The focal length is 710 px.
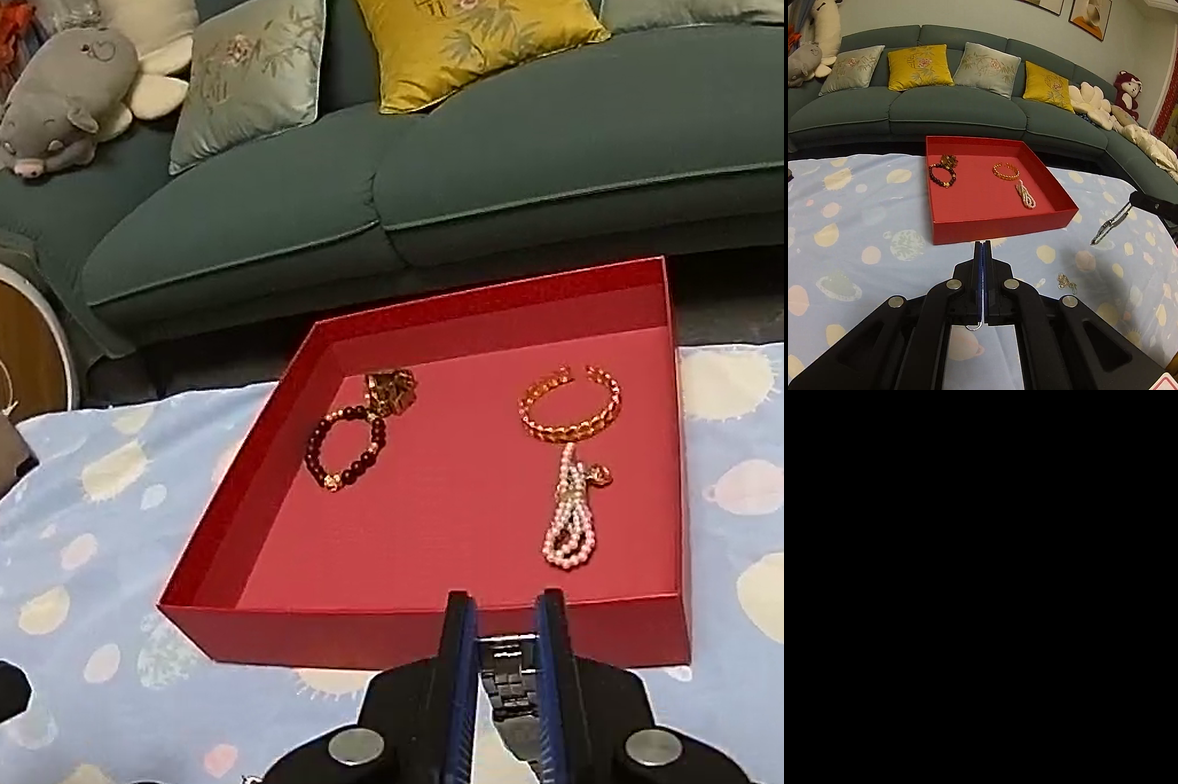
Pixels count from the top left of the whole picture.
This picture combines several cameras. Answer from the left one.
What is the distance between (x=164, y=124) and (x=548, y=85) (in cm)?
98.5

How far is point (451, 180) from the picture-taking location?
0.93 meters

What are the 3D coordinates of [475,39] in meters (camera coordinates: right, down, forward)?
(0.125, -0.614, 1.115)

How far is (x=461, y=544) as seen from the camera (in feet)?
1.12

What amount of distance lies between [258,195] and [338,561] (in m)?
0.88

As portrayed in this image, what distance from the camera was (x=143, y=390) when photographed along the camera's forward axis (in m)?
1.62

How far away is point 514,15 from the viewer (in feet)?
3.57

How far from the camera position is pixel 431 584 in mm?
329

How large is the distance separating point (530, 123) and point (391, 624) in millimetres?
801

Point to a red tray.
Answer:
(423, 629)

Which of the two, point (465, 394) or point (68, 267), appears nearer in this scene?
point (465, 394)

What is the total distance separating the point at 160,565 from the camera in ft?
1.40

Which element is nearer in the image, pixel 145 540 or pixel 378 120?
pixel 145 540

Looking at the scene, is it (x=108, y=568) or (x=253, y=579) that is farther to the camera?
(x=108, y=568)

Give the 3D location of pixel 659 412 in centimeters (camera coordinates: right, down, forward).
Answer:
(14.1, 1.0, 35.6)

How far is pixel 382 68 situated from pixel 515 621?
4.011 ft

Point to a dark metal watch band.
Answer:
(513, 693)

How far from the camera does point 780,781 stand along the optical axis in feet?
0.61

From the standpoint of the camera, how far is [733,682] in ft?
0.74
